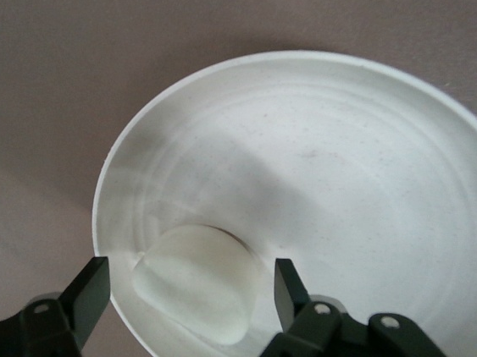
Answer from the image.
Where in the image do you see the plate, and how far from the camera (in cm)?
(319,162), 15.5 centimeters
